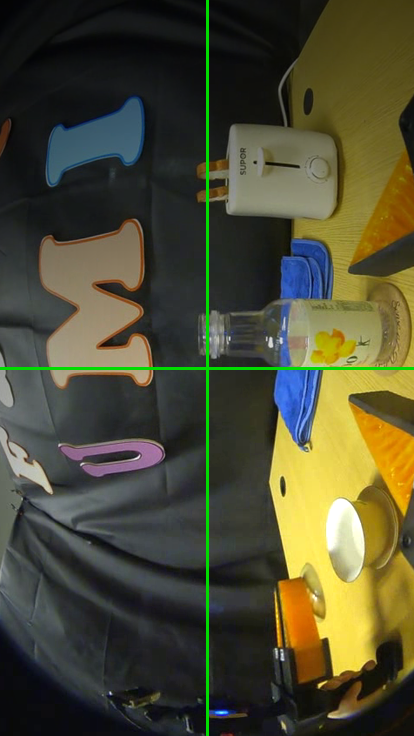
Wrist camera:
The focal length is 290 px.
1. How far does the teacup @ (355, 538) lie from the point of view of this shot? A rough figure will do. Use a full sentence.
The camera sees the teacup @ (355, 538) at a depth of 9 inches.
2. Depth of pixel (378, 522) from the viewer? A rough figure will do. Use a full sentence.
The distance from the camera to pixel (378, 522) comes out to 7 inches.
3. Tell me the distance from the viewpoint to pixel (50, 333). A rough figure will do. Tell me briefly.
The distance from the camera to pixel (50, 333) is 24 inches.
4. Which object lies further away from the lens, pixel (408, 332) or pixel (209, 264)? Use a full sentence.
Ranking pixel (408, 332) and pixel (209, 264) by depth, the farther comes out as pixel (209, 264).
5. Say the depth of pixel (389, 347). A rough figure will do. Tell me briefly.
The camera is separated from pixel (389, 347) by 8 inches.
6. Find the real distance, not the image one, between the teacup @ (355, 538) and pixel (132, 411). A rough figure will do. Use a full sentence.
Measured point to point, the teacup @ (355, 538) and pixel (132, 411) are 26 inches apart.
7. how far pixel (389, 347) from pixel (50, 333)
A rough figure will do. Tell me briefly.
The distance of pixel (389, 347) from pixel (50, 333) is about 30 inches.
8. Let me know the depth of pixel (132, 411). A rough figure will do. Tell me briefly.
In camera coordinates, pixel (132, 411) has a depth of 29 inches.
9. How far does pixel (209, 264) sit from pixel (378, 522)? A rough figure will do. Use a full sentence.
Measured in 3D, the distance from pixel (378, 522) to pixel (209, 264) is 22 inches.
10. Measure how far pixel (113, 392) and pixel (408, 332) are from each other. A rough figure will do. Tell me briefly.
distance from pixel (113, 392) to pixel (408, 332) is roughly 28 inches
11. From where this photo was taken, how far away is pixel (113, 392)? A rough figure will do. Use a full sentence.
From the viewpoint of this photo, pixel (113, 392) is 28 inches away.
